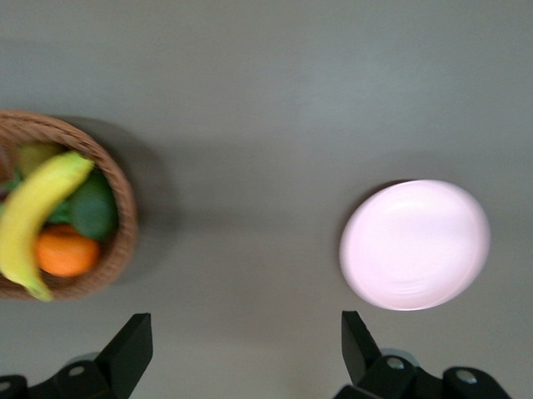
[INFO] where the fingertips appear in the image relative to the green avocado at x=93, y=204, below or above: below
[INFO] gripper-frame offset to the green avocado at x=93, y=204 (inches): left: 7.8, up: 1.2, forward: 9.1
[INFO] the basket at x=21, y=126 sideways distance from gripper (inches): left: 10.9
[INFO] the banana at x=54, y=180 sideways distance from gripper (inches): left: 9.0
